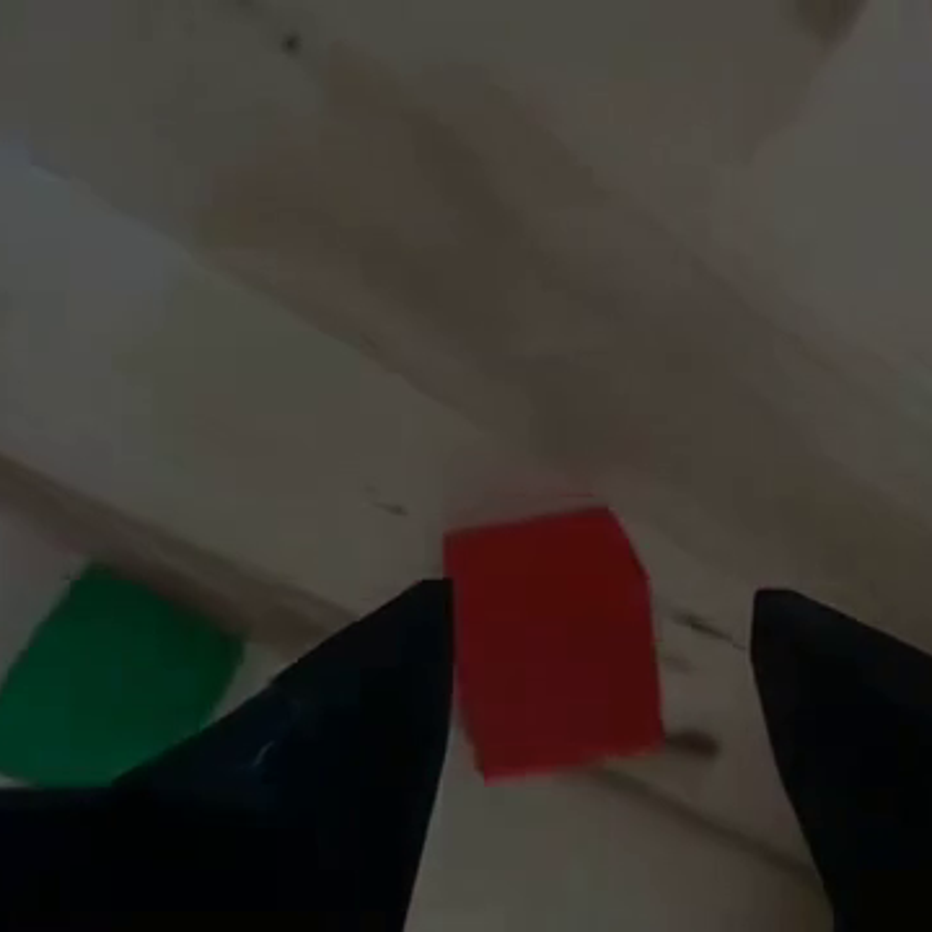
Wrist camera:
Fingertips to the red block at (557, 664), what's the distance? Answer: ~2.1 centimeters.
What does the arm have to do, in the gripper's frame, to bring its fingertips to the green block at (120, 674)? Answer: 7.7 centimeters to the left, then 2.2 centimeters down, then 2.0 centimeters forward.
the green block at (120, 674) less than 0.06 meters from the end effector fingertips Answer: No.
